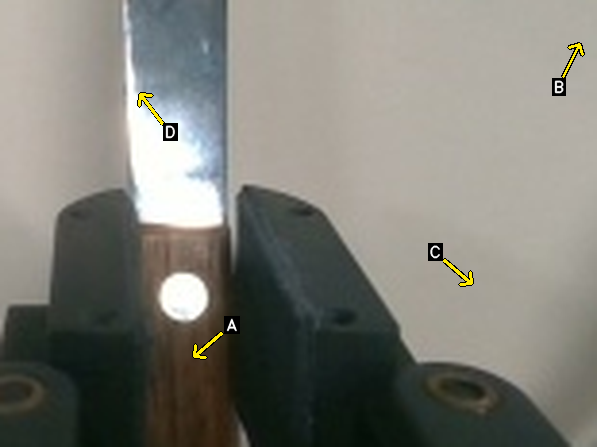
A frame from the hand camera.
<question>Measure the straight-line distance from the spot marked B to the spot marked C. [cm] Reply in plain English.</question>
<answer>The 3D distance between the spot marked B and the spot marked C comes to 4.5 cm.</answer>
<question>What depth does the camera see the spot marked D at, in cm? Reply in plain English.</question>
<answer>The spot marked D sits 9.6 cm from the camera.</answer>
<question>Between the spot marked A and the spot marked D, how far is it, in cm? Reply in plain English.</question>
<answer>The distance of the spot marked D from the spot marked A is about 3.1 cm.</answer>
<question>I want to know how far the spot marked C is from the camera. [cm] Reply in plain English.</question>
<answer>From the lens, the spot marked C is about 14.3 cm away.</answer>
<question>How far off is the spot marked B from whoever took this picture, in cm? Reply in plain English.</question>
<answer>Looking through the camera, the spot marked B is about 15.3 cm away.</answer>
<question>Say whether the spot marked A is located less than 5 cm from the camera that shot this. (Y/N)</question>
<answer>N</answer>
